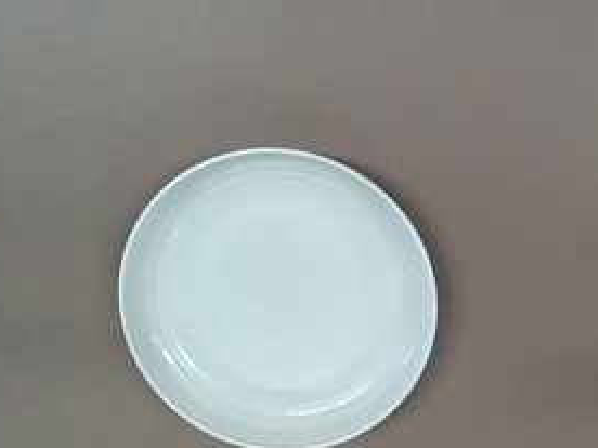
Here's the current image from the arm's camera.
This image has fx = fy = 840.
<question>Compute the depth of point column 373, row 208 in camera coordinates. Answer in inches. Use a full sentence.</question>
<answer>Point column 373, row 208 has a depth from the camera of 20.3 in.</answer>
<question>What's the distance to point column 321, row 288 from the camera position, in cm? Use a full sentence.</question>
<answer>From where the picture was taken, point column 321, row 288 is about 54.2 cm away.</answer>
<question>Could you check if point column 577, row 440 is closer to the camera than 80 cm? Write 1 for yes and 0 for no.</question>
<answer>1</answer>
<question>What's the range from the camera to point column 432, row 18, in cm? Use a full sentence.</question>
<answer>From the viewpoint of this photo, point column 432, row 18 is 50.0 cm away.</answer>
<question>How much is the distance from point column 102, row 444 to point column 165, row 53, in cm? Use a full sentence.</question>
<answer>Measured in 3D, the distance from point column 102, row 444 to point column 165, row 53 is 27.1 cm.</answer>
